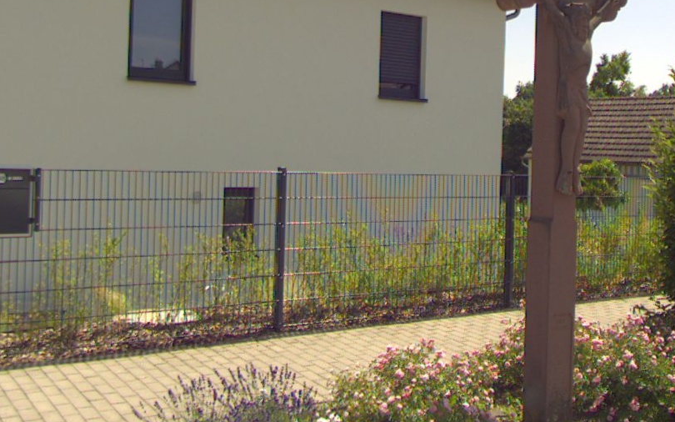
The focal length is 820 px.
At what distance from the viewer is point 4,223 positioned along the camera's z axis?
5.51 m

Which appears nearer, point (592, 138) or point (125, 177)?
point (125, 177)

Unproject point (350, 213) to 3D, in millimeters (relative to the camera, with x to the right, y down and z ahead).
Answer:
(209, 21, 13249)

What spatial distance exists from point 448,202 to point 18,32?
7412 mm

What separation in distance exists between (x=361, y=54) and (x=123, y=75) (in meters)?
3.83

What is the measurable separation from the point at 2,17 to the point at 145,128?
89.1 inches

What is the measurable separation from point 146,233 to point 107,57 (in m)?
2.37

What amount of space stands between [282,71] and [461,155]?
3781 mm

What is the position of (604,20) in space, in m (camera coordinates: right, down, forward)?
(1.56, -1.07, 4.68)

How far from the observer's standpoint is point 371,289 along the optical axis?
750 centimetres

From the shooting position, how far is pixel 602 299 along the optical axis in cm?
869

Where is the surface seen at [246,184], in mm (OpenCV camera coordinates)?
(-1355, -388, 12250)

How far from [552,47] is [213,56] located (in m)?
8.01

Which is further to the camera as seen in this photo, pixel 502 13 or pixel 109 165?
pixel 109 165

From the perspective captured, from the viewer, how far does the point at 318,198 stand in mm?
12897

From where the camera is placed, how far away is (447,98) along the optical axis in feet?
46.3

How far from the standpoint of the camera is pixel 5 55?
10.4m

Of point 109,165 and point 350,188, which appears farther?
point 350,188

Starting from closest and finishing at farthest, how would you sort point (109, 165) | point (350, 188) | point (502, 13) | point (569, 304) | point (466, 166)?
point (502, 13), point (569, 304), point (109, 165), point (350, 188), point (466, 166)

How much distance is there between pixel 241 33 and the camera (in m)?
12.0

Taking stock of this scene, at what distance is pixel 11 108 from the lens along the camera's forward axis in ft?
34.3

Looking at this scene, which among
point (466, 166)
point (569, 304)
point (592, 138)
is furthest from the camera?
point (592, 138)

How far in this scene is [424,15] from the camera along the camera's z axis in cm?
1369
